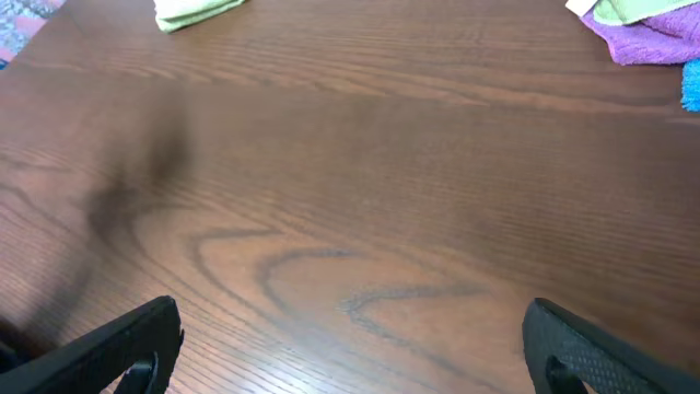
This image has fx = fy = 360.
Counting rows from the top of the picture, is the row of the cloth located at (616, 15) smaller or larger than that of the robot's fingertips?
smaller

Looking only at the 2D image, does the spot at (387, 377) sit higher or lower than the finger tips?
lower

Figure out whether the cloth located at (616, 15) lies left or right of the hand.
right

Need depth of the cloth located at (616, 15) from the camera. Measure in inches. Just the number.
13.1

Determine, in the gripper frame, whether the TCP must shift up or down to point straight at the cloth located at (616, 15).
up

